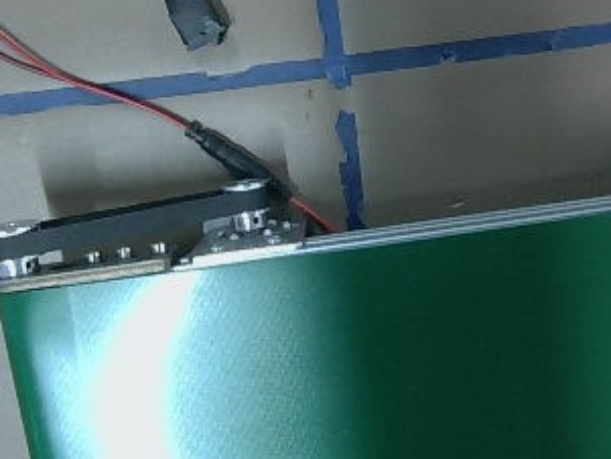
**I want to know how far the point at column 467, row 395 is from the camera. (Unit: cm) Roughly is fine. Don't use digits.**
forty-one centimetres

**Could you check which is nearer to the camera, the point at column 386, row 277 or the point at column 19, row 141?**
the point at column 386, row 277

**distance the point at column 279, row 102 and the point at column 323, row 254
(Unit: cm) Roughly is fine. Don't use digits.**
ten centimetres

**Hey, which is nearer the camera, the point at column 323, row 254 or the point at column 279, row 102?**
the point at column 323, row 254

